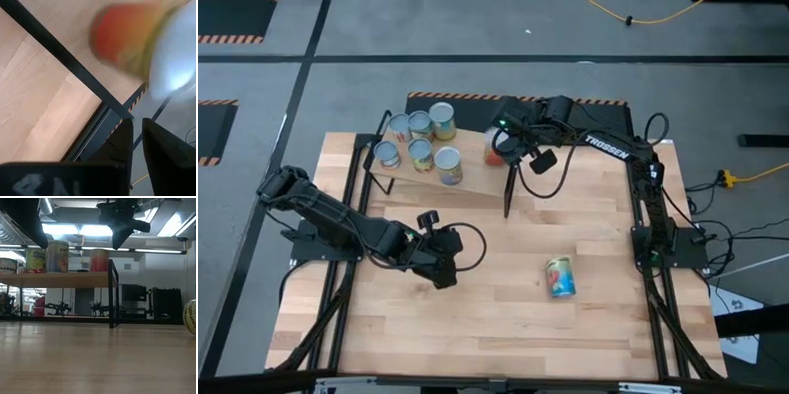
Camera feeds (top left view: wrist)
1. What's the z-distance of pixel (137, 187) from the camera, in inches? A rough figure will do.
81 inches
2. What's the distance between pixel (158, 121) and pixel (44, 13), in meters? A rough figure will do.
1.72 meters
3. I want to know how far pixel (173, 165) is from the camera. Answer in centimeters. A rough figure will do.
6 centimeters
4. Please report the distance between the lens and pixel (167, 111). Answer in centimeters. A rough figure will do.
172 centimeters
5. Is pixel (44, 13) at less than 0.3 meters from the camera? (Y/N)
Y
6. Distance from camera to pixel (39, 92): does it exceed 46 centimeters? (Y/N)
N
